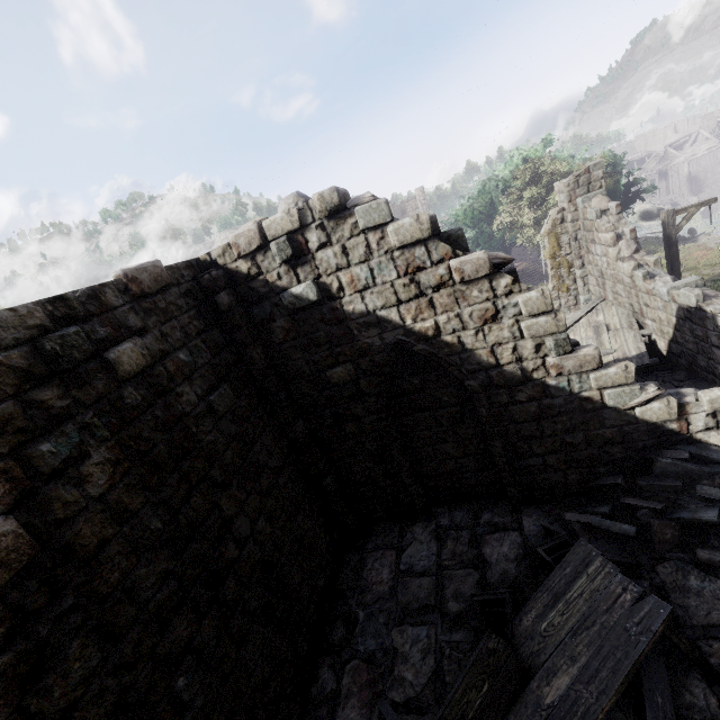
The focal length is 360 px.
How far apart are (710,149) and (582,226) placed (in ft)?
246

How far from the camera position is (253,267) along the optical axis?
6.45 m

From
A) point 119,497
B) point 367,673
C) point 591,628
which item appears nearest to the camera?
point 119,497

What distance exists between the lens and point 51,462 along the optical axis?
3359mm

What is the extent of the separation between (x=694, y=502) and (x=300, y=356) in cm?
701

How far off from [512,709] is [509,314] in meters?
5.44

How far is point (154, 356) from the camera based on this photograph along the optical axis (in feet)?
15.9

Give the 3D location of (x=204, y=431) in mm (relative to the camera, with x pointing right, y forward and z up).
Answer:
(-2304, 5324, -1057)

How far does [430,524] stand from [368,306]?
4.94 meters

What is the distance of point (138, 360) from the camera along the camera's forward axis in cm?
451

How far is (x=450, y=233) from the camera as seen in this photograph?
6156mm

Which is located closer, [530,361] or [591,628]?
[591,628]

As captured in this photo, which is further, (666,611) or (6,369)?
(666,611)

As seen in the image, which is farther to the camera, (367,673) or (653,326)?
(653,326)

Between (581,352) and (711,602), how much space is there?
12.3 ft

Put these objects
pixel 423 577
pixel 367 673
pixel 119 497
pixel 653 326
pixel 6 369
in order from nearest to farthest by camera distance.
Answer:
pixel 6 369
pixel 119 497
pixel 367 673
pixel 423 577
pixel 653 326

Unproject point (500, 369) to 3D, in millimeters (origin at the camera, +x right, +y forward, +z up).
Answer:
(2483, 6383, -170)

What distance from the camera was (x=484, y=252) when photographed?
5.73m

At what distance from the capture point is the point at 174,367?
5.13 meters

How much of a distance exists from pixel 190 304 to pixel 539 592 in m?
7.02

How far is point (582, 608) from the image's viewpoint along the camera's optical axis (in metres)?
4.80

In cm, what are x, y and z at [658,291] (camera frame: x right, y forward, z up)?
(808, 973, 184)

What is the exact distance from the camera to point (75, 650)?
10.3ft
